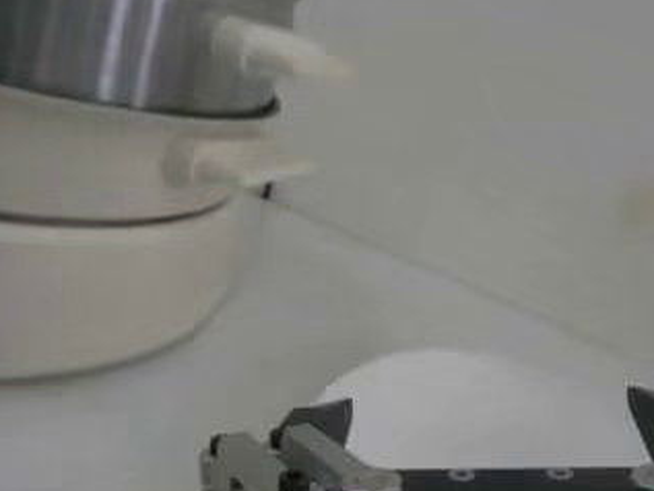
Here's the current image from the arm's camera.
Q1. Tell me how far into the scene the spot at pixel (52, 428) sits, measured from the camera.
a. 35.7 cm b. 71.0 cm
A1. a

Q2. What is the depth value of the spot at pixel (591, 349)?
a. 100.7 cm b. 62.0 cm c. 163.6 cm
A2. b

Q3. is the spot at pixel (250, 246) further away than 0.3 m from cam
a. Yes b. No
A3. a

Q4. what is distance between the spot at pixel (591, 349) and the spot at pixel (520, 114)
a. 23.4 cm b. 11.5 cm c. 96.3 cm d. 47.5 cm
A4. a

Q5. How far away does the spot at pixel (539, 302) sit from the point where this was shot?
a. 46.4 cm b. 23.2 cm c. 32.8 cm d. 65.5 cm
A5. d

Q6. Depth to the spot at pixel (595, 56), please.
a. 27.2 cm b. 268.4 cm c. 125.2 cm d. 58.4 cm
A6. d

